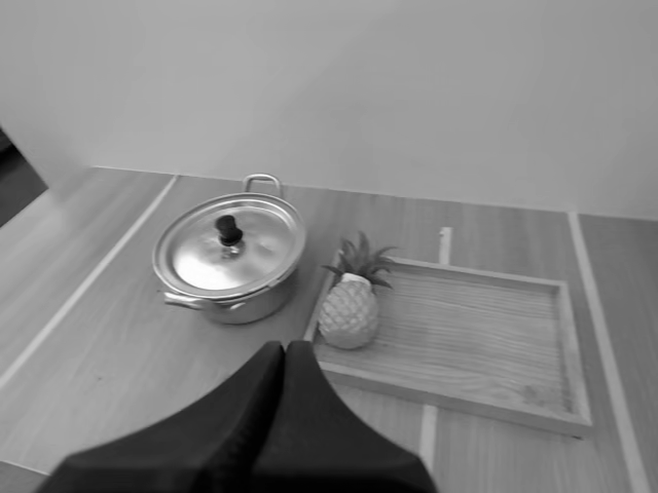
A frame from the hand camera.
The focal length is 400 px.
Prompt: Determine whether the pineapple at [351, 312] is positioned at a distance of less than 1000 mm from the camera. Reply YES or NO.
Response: YES

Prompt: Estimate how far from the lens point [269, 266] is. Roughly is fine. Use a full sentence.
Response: Measured from the camera, point [269, 266] is 427 mm away.

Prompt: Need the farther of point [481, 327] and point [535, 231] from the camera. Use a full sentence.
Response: Of point [481, 327] and point [535, 231], the one sitting further away is point [535, 231].

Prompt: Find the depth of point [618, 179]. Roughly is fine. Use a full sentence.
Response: The distance between the lens and point [618, 179] is 467 mm.

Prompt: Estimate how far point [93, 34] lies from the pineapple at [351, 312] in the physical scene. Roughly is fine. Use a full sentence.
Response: The pineapple at [351, 312] and point [93, 34] sit about 560 mm from each other.

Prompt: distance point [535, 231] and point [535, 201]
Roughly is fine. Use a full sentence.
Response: In the real scene, point [535, 231] and point [535, 201] are separated by 42 mm, point to point.

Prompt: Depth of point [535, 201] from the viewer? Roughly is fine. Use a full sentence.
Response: Point [535, 201] lies at roughly 525 mm from the camera.

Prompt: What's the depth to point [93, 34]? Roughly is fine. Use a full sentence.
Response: Point [93, 34] sits 576 mm from the camera.

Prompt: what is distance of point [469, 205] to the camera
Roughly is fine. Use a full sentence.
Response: The distance from the camera to point [469, 205] comes out to 586 mm.

